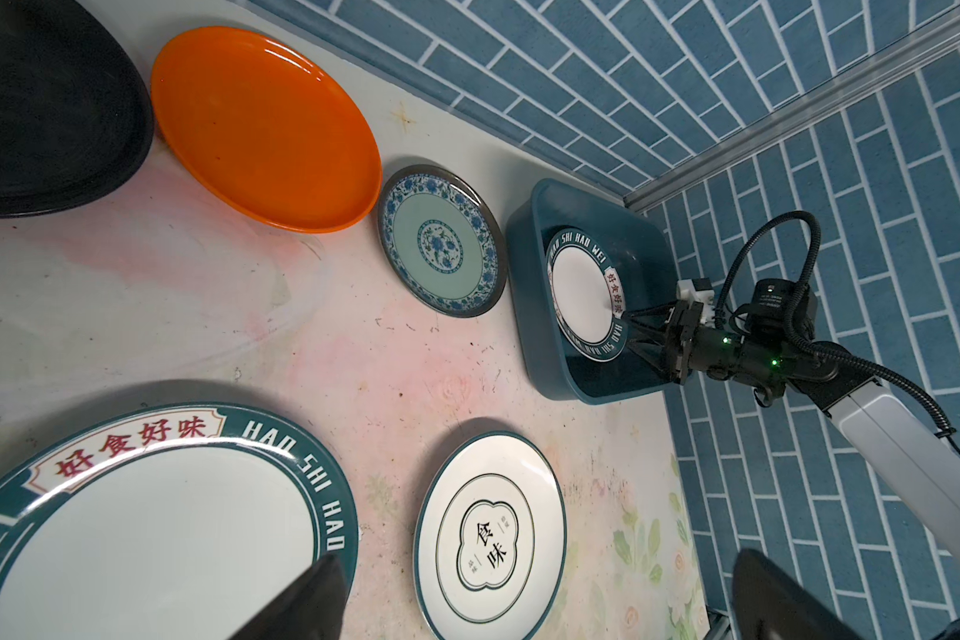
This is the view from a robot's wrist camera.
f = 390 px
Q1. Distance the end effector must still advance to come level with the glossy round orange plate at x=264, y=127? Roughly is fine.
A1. 0.29m

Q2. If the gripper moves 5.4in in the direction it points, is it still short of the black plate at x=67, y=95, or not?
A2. yes

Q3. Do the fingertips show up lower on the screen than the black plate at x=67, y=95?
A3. yes

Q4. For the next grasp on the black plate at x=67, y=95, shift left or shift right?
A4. left

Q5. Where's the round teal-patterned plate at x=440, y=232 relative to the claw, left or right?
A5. left

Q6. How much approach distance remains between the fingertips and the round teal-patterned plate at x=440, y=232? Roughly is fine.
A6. 0.35m

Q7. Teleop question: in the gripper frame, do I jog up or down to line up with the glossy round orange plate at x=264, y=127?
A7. up

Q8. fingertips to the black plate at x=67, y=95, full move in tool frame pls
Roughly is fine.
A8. left 0.27m, up 0.10m and forward 0.21m

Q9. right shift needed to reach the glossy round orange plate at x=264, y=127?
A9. no

